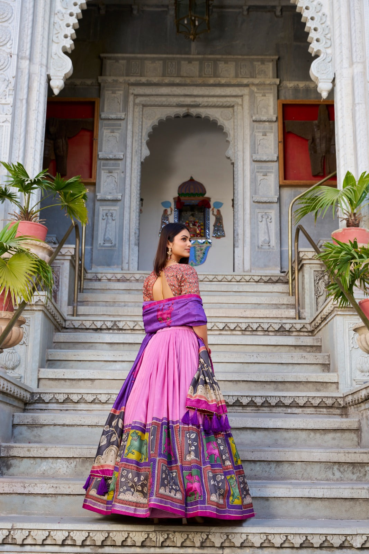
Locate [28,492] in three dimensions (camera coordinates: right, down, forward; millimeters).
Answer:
(-816, 1127, 3398)

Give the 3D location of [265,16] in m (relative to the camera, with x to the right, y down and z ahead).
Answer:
(1.19, -3.83, 9.56)

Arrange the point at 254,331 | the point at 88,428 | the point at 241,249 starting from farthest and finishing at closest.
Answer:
the point at 241,249
the point at 254,331
the point at 88,428

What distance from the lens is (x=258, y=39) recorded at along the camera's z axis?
9.49 meters

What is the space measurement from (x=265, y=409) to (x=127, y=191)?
5.14m

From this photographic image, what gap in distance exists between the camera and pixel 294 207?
8.86 m

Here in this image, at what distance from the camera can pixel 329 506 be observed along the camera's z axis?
133 inches

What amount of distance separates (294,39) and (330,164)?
1968 mm

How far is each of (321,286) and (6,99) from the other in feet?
11.1

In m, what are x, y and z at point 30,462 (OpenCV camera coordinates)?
(-0.88, 1.06, 3.72)

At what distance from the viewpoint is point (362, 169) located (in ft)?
18.3

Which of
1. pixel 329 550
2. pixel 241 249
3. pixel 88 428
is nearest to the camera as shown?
pixel 329 550

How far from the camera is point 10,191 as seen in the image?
555cm

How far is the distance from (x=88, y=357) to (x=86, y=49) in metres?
5.87

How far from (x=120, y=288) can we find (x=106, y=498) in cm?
425

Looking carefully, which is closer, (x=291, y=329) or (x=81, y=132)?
(x=291, y=329)

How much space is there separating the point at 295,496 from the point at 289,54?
24.8ft

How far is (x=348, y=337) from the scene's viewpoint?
4852 millimetres

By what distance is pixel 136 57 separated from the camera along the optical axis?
9.38m

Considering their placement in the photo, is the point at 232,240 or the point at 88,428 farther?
the point at 232,240

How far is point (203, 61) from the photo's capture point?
9422 millimetres

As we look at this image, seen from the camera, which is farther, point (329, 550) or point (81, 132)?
point (81, 132)

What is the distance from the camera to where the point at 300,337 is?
5.49 m
